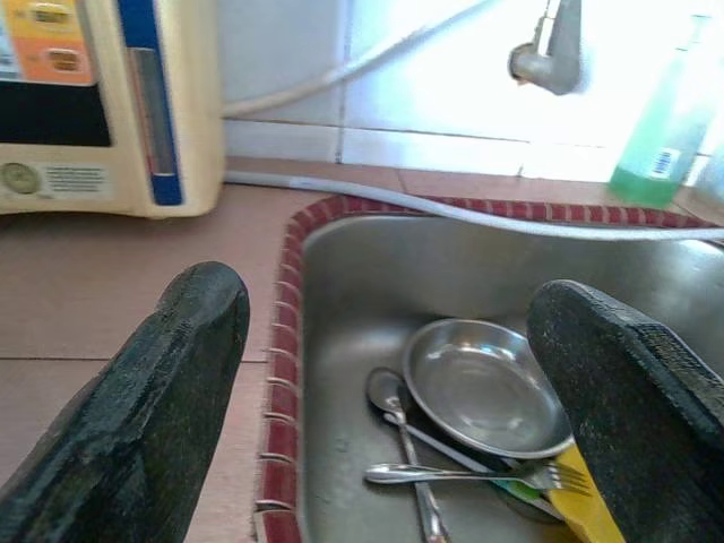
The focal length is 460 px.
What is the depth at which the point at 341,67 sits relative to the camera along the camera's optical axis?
402 millimetres

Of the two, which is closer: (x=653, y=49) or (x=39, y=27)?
(x=39, y=27)

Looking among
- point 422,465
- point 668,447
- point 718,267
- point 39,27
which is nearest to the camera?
point 668,447

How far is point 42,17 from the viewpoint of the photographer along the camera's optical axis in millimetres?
218

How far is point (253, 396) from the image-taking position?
0.209m

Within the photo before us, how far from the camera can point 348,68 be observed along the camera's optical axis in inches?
15.77

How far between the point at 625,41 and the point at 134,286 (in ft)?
1.535

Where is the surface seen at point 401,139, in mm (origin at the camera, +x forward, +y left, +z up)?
(448, -35, 130)

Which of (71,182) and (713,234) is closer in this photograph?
(71,182)

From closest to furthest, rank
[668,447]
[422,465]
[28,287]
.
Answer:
[668,447] < [28,287] < [422,465]

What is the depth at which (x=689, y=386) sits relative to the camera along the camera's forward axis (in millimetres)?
63

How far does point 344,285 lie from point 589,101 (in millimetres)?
307

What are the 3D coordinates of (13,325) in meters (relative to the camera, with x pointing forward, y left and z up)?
(0.225, 0.177, -0.027)

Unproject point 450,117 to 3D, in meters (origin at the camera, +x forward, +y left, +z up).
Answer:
(0.442, -0.083, 0.150)

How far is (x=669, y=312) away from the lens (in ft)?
1.496

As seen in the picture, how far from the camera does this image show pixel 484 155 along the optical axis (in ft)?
1.531

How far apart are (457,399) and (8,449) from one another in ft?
1.103

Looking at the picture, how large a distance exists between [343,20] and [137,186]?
231 mm

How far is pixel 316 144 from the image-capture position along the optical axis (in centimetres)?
44.0

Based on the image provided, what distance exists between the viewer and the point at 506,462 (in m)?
0.360

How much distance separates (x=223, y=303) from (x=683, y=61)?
46.8 cm

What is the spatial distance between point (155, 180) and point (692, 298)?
1.581 feet

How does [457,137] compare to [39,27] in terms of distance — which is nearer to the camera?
[39,27]
